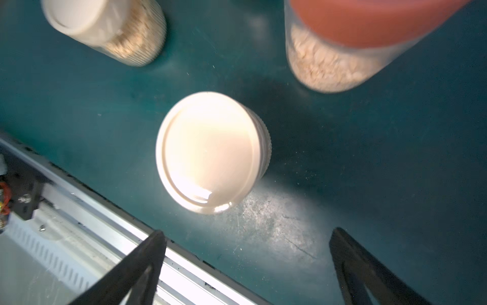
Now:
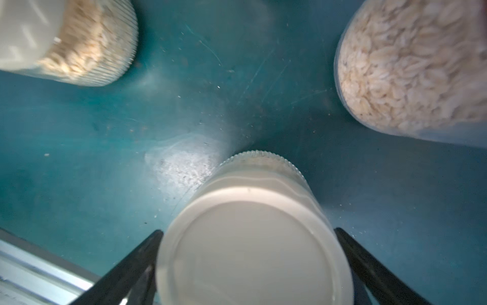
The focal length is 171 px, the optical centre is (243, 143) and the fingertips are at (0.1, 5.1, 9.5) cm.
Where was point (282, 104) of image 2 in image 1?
[255, 77]
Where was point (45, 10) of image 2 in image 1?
[118, 10]
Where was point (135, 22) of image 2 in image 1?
[164, 25]
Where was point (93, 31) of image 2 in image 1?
[139, 27]
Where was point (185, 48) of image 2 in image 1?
[194, 43]
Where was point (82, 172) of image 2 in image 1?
[120, 127]
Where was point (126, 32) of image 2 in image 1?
[158, 31]
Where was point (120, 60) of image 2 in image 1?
[153, 48]
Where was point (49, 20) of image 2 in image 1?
[119, 17]
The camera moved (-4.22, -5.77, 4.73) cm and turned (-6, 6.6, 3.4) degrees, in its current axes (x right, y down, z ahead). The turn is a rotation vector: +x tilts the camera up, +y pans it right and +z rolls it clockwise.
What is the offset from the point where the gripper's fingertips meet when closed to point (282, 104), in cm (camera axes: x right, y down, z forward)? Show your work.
In image 1: (255, 77)
Lens distortion: small
Without the rotation = (255, 77) rotated by (6, -6.6, -3.4) degrees = (231, 55)
Shift in x = 231 - 282 = -51 px
Pixels from centre = 231 - 243 = -12 px
Depth = (focal length * move right - pixels from centre * move ahead) / shift = (171 * (-4.22) - (-12) * 4.73) / (-51) = (-721.62 - (-56.76)) / (-51) = -664.86 / (-51) = 13.0 cm
Right of the camera: about 3.0 cm
Down from the camera: about -2.7 cm
From the fingertips = (right, down, depth) - fingertips = (3.0, -2.7, 13.0) - (0.1, 5.1, 9.5) = (2.9, -7.8, 3.5) cm
Between the fingers? no
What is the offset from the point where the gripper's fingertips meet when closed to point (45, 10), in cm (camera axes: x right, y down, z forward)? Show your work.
In image 1: (118, 10)
Lens distortion: small, but non-square pixels can throw off triangulation
Depth by eye: about 8.1 cm
Right of the camera: about -9.5 cm
Down from the camera: about -5.9 cm
From the fingertips = (right, down, depth) - fingertips = (-9.5, -5.9, 8.1) - (0.1, 5.1, 9.5) = (-9.6, -11.0, -1.4) cm
Between the fingers? no
